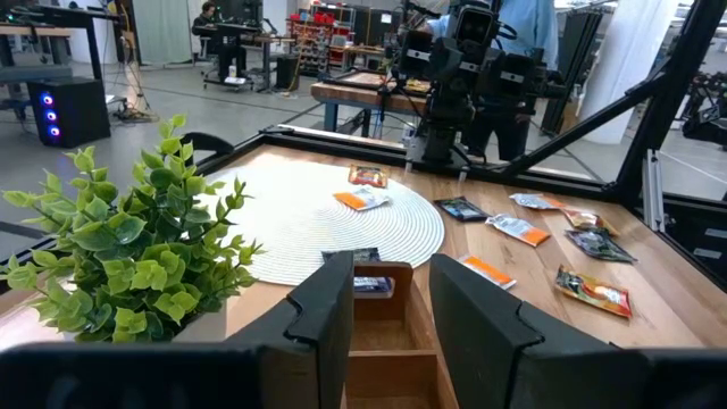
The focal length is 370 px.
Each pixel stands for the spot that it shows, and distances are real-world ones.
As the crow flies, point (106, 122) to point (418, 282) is 341.9 cm.
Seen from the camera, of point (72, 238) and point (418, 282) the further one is point (418, 282).
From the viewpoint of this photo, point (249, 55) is 436.3 cm away.
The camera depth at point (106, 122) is 293.4 cm.
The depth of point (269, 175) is 61.7 cm.
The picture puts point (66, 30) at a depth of 274.9 cm.
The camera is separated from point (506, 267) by 43.2 cm.
